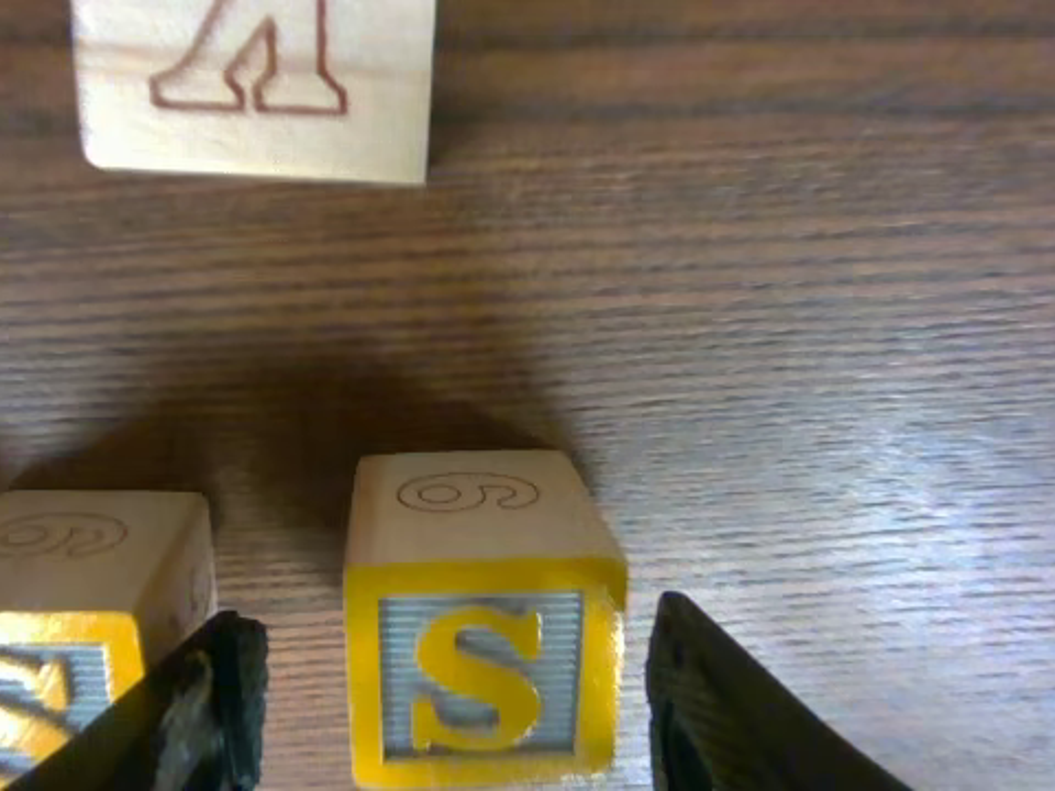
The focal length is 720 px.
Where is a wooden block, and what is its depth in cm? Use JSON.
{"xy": [234, 86], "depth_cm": 6.1}
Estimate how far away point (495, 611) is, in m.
0.078
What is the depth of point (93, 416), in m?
0.101
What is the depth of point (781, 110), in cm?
9.3
